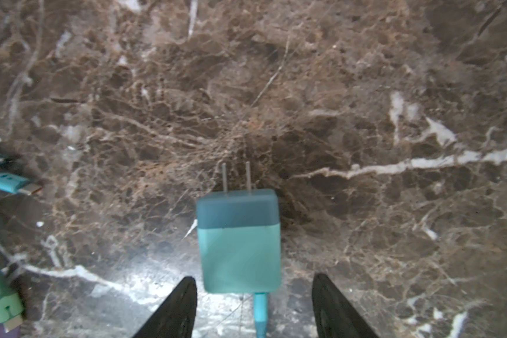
L/R offset to the white strip at (460, 317): 13 centimetres to the right
EE vertical move in image to aim at the white strip at (460, 317): down
